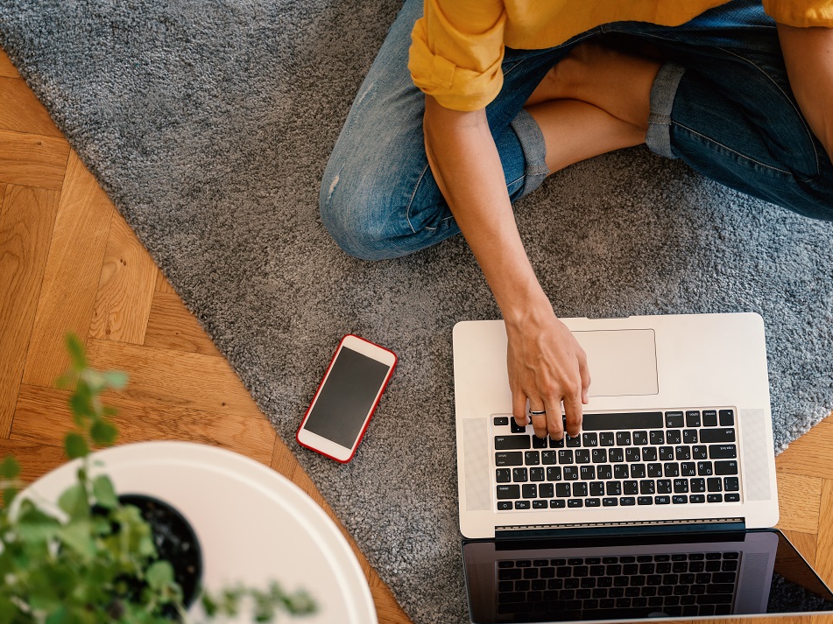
Relative to the camera, the spot at pixel x=497, y=466 sits at a depth of 101.9cm.
The camera is separated from the silver laptop at x=627, y=480 by 101.6cm.
The distance from the silver laptop at x=627, y=480 to the spot at pixel x=284, y=305 is 44.8cm.
Relative to the camera, the spot at pixel x=169, y=354 sits at a depth of 111.1cm.
Along the camera's viewing axis, the red phone case at x=368, y=415 is 108.6cm out.
